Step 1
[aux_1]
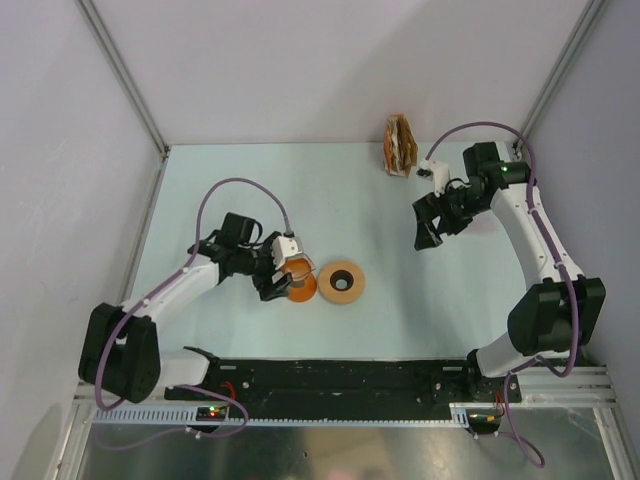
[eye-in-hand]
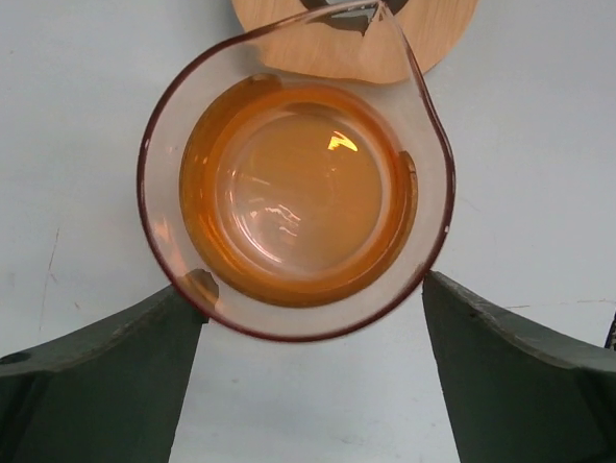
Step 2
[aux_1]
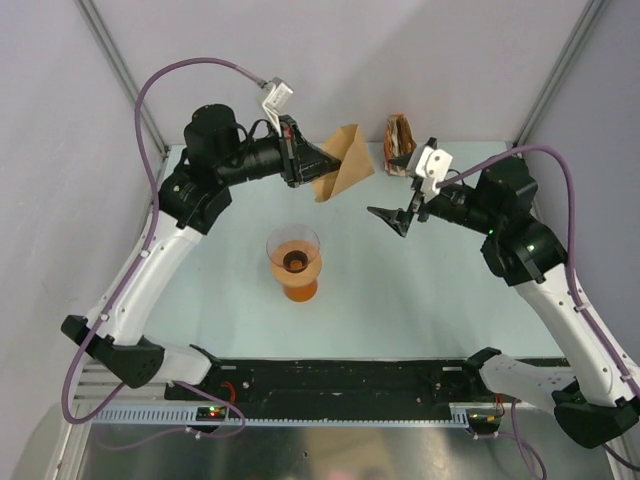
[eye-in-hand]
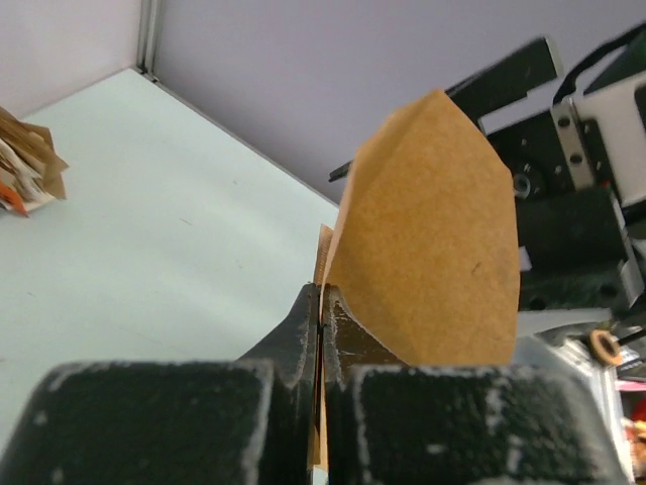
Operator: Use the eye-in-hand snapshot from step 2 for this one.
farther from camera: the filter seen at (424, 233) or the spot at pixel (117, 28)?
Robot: The spot at pixel (117, 28).
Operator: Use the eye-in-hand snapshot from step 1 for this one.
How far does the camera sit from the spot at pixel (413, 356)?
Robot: 22.5 cm.
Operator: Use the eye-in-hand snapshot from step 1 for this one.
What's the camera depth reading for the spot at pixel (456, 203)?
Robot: 21.8 cm.
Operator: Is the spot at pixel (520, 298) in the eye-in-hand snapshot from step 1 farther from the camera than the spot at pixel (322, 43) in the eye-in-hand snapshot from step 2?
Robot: No.
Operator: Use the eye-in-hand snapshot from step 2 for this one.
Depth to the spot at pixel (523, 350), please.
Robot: 86.3 cm.
